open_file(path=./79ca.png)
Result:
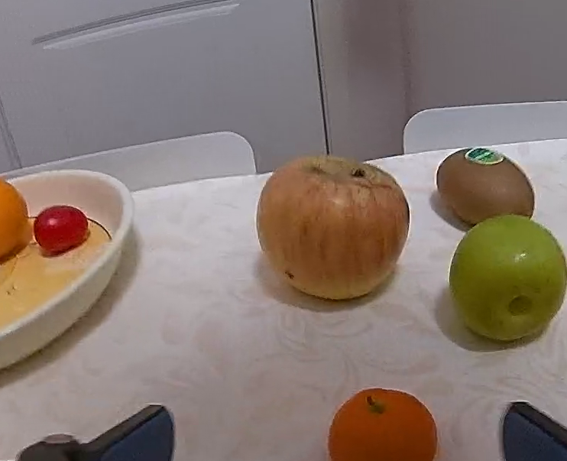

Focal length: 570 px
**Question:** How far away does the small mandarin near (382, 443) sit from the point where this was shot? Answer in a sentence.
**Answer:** I'd estimate 17 centimeters.

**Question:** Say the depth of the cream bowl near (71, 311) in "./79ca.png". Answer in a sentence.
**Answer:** That's 27 centimeters.

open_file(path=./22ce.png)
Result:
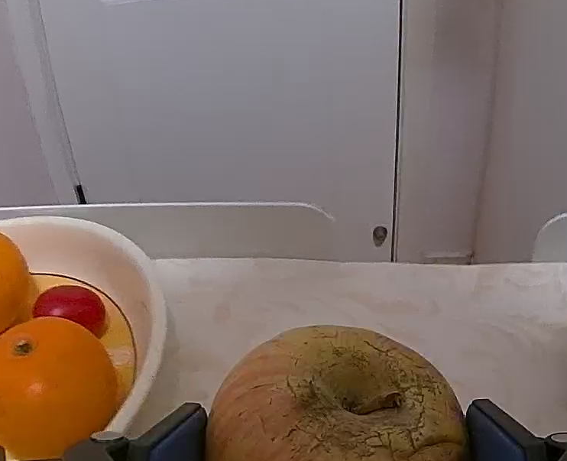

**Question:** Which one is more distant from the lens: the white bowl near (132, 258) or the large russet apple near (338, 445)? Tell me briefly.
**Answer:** The white bowl, I'd say.

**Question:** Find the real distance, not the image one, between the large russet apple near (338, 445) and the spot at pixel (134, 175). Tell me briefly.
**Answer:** About 129 centimeters, straight-line.

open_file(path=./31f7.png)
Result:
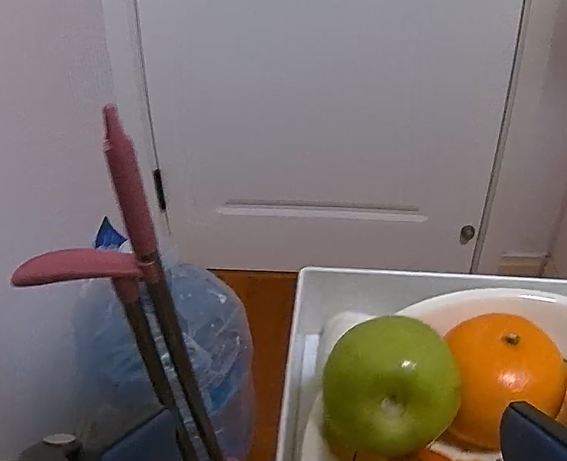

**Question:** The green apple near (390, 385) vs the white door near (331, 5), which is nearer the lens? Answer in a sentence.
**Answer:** It's the green apple.

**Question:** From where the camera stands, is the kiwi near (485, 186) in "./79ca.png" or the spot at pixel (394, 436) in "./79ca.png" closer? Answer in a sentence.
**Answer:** It looks like the spot at pixel (394, 436) in "./79ca.png" is nearer.

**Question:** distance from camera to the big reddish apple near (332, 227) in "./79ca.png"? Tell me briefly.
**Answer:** Approximately 24 centimeters.

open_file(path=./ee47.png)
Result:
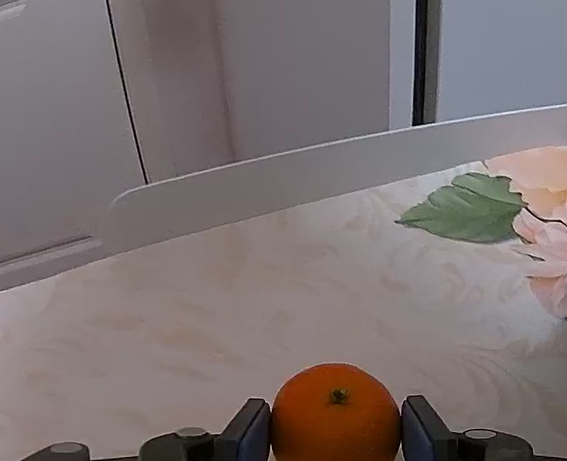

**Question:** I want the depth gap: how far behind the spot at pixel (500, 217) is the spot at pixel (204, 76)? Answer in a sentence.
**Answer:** It's 85 centimeters deeper.

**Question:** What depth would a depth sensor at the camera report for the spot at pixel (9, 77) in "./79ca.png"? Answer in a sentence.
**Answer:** I'd estimate 122 centimeters.

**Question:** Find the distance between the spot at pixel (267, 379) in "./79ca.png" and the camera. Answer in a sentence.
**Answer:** I'd estimate 24 centimeters.

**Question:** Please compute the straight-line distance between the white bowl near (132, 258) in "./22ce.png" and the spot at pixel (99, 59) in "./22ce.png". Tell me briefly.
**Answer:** Estimated: 104 centimeters.

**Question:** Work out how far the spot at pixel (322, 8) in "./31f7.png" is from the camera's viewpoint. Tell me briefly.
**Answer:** Around 105 centimeters.

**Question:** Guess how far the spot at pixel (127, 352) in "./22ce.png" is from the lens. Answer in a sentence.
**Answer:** I'd say 25 centimeters.

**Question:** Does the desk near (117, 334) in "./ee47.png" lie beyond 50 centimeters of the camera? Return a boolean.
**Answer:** False

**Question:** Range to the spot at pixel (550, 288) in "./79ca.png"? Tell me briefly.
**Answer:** Depth: 22 centimeters.

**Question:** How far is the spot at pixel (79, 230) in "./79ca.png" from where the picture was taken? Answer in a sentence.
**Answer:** That's 34 centimeters.

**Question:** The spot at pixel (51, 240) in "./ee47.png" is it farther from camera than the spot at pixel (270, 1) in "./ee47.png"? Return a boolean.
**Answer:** True

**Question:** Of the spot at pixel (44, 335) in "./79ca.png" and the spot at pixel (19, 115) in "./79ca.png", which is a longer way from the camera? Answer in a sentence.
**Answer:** The spot at pixel (19, 115) in "./79ca.png", it's more distant.

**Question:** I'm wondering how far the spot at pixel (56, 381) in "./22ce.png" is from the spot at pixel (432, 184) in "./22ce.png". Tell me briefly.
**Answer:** 115 centimeters

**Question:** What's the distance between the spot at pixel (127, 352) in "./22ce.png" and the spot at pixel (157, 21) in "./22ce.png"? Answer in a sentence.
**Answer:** They're about 101 centimeters apart.

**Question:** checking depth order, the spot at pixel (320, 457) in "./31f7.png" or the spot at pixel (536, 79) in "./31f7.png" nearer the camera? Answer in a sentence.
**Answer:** The spot at pixel (320, 457) in "./31f7.png" sits closer.

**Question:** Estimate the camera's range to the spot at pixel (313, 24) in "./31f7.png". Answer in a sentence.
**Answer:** That's 107 centimeters.

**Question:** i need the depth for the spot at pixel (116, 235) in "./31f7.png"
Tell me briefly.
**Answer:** Roughly 120 centimeters.

